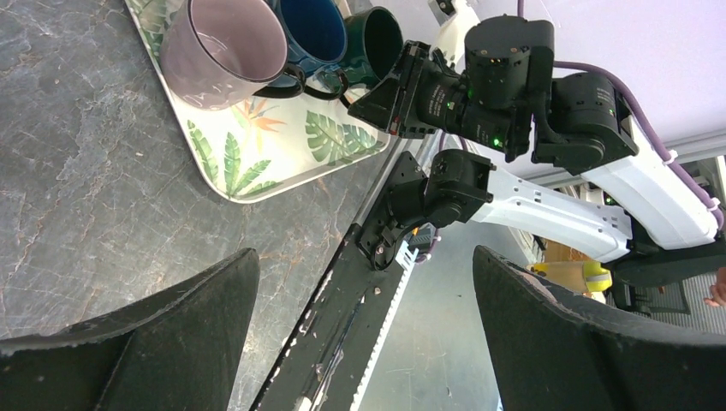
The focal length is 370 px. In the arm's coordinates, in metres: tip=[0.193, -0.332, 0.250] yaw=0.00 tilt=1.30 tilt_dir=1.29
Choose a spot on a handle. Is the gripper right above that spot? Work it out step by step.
Handle: pixel (291, 92)
Where the gripper would land: (164, 289)
Gap right in the picture ≈ 0.069 m
Gap up in the picture ≈ 0.195 m
Picture right, in the arm's axes = (cos(yaw), sin(yaw)) = (cos(0.00), sin(0.00)) = (1.000, 0.000)
Picture up, in the arm's axes = (-sin(yaw), cos(yaw)) = (0.000, 1.000)
Move = gap right · picture right + gap up · picture up = 0.069 · (1.000, 0.000) + 0.195 · (0.000, 1.000) = (0.069, 0.195) m
Goal = tip + move = (0.193, -0.332) + (0.069, 0.195) = (0.262, -0.137) m
Distance to move = √(0.069² + 0.195²) = 0.207 m
Lined up (within 0.02 m)? 0.207 ≥ 0.02, so no
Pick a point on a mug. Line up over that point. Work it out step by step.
Mug: pixel (311, 19)
Where the gripper would land: (164, 289)
Gap right in the picture ≈ 0.079 m
Gap up in the picture ≈ 0.286 m
Picture right, in the arm's axes = (cos(yaw), sin(yaw)) = (cos(0.00), sin(0.00)) = (1.000, 0.000)
Picture up, in the arm's axes = (-sin(yaw), cos(yaw)) = (0.000, 1.000)
Move = gap right · picture right + gap up · picture up = 0.079 · (1.000, 0.000) + 0.286 · (0.000, 1.000) = (0.079, 0.286) m
Goal = tip + move = (0.193, -0.332) + (0.079, 0.286) = (0.272, -0.046) m
Distance to move = √(0.079² + 0.286²) = 0.297 m
Already lined up (within 0.02 m)? 0.297 ≥ 0.02, so no
